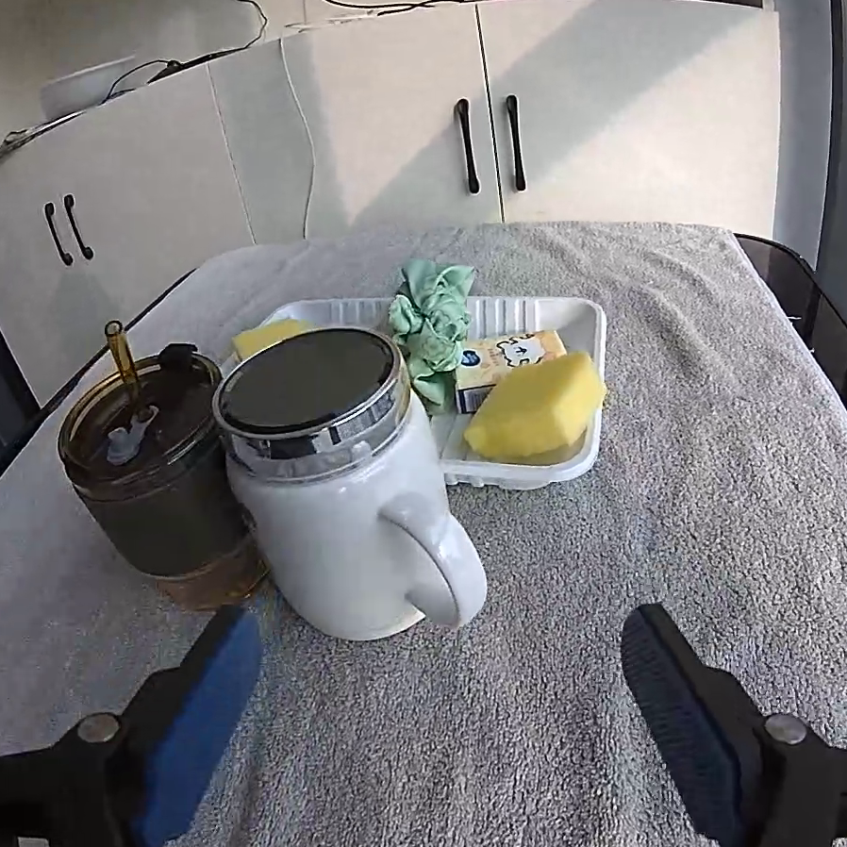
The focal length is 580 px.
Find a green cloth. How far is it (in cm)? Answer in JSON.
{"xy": [428, 309], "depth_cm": 33.3}
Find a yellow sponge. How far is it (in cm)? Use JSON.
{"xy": [539, 407], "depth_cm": 29.7}
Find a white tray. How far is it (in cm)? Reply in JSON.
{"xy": [491, 314], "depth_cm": 43.1}
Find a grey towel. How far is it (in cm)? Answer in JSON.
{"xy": [439, 829], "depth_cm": 18.5}
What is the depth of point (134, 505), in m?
0.217
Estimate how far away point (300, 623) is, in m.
0.267
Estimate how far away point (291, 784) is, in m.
0.204
